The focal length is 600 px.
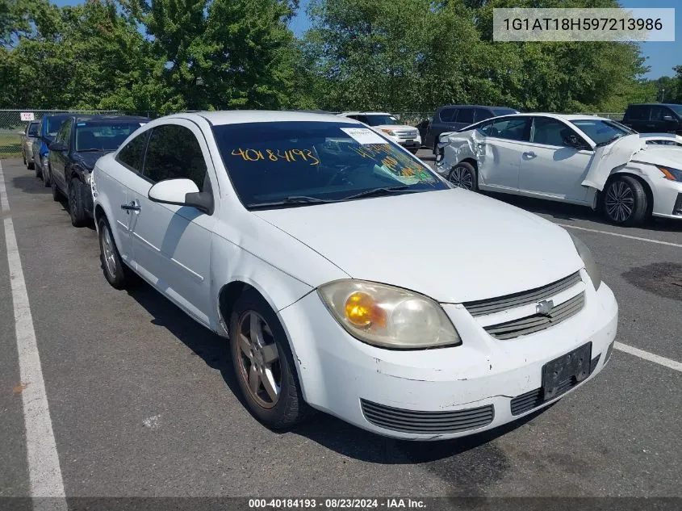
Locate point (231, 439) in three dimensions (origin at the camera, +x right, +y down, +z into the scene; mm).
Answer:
(-562, 942, 3094)

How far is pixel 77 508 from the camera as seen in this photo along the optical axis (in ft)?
8.53

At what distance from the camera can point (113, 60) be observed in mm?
26641

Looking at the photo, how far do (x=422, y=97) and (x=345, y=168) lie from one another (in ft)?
103

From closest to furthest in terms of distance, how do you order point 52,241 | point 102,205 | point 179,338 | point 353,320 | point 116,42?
point 353,320
point 179,338
point 102,205
point 52,241
point 116,42

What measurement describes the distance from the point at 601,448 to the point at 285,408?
61.9 inches

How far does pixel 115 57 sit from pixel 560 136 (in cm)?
2284

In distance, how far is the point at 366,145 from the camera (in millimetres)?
4223

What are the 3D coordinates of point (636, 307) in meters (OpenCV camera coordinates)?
(2.45, 0.43, 5.02)

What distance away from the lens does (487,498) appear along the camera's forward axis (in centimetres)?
263

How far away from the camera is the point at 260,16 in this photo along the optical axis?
2562 centimetres

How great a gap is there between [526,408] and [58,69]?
3529cm

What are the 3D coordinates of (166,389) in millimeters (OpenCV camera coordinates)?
(-1059, 814, 3668)

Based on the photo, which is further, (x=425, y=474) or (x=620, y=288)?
(x=620, y=288)

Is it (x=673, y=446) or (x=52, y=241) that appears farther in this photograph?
(x=52, y=241)

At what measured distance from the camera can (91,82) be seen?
30469 mm

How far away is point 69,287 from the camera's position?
19.0 ft

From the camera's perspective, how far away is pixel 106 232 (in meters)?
5.48

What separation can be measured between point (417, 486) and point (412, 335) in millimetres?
726

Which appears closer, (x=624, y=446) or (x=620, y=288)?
(x=624, y=446)

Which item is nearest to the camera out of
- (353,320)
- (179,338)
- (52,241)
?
(353,320)

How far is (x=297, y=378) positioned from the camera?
2.82 meters

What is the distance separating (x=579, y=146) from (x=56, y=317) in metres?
7.09
